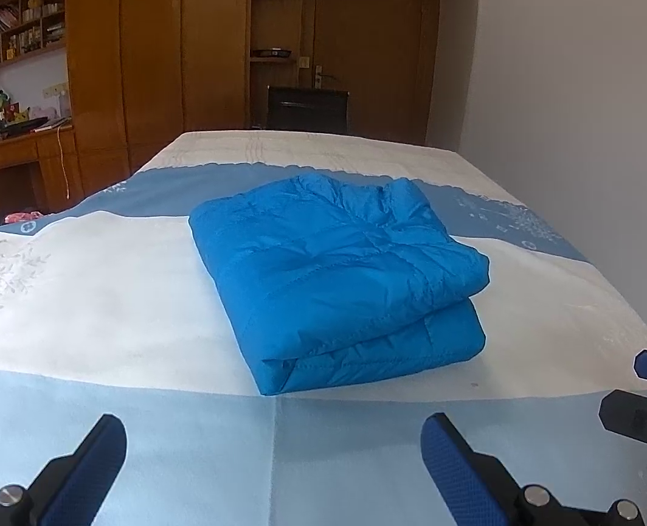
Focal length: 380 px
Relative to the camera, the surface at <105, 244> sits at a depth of 0.452 metres.
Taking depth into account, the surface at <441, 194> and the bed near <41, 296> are 0.763 metres apart.
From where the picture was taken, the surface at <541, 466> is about 0.237 metres away.
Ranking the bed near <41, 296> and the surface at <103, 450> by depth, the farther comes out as the bed near <41, 296>.
